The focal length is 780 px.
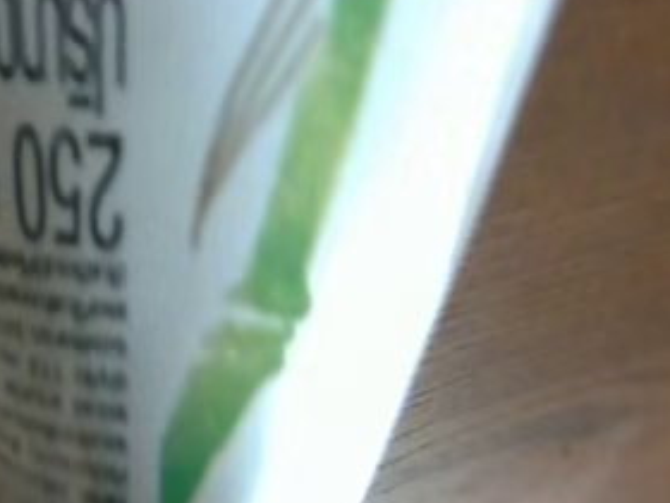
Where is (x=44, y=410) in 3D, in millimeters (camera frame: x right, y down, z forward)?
(-21, 12, 53)

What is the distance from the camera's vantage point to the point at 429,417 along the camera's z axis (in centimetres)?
16.6

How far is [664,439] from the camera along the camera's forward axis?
245 mm

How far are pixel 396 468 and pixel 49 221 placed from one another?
131mm

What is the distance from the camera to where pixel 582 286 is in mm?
179

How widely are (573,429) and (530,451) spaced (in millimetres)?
14

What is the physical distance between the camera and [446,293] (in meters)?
0.150

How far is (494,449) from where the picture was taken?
0.619 ft

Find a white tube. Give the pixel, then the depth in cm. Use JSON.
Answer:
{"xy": [116, 250], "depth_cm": 5.1}

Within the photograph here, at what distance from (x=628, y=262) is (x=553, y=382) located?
3.1 centimetres

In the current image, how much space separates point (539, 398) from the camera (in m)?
0.190

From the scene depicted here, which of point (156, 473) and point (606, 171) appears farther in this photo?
point (606, 171)

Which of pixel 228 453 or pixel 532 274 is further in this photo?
pixel 532 274

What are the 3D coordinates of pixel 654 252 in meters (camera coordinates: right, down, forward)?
(0.068, 0.001, 0.191)

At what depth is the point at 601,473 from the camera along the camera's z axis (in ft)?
0.757

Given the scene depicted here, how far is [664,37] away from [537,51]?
3.3 cm

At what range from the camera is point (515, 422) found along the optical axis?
0.189 m
